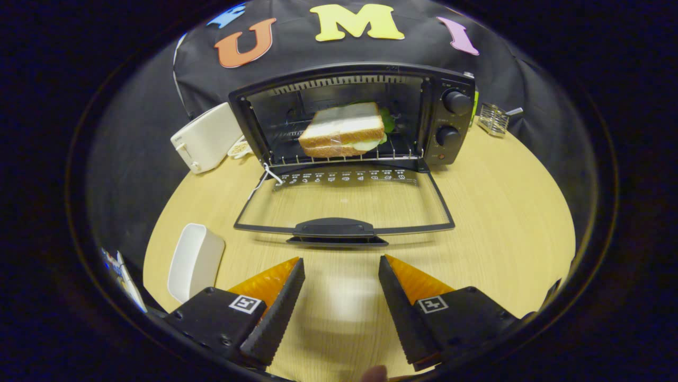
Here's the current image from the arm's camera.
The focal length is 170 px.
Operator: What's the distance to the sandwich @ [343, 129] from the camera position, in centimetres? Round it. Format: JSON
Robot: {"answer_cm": 20}
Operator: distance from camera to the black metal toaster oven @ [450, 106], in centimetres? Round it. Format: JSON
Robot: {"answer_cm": 16}
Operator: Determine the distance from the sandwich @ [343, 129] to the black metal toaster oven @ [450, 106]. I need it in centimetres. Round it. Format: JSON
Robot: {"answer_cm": 15}
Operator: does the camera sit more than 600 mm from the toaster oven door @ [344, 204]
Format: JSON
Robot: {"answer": false}
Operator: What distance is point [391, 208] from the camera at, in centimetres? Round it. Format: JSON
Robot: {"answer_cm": 22}
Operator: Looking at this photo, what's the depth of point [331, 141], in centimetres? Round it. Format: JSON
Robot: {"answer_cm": 21}
